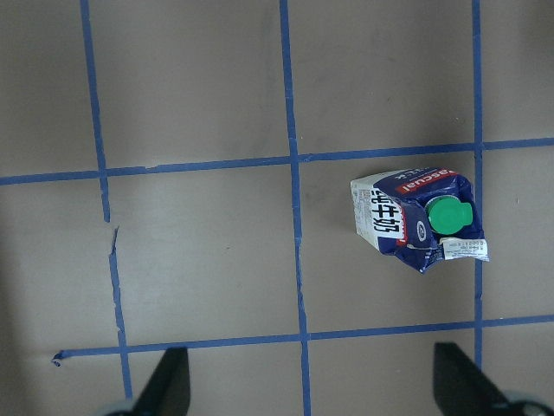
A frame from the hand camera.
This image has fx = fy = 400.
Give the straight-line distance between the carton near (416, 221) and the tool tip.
8.8 inches.

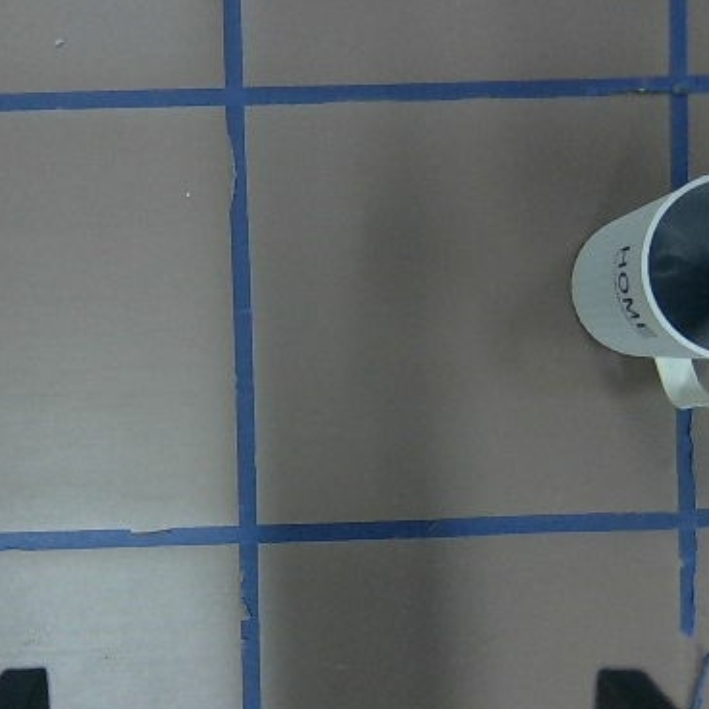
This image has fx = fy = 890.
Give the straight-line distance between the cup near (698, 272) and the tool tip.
16.0 inches.

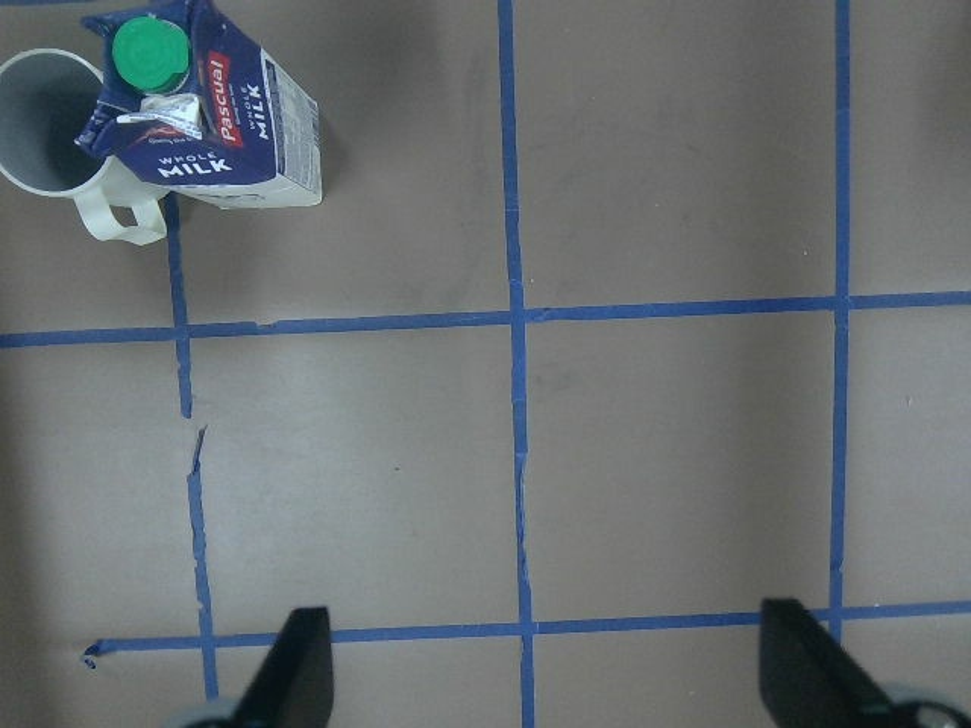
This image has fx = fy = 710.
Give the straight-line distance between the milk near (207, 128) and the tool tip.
10.6 inches.

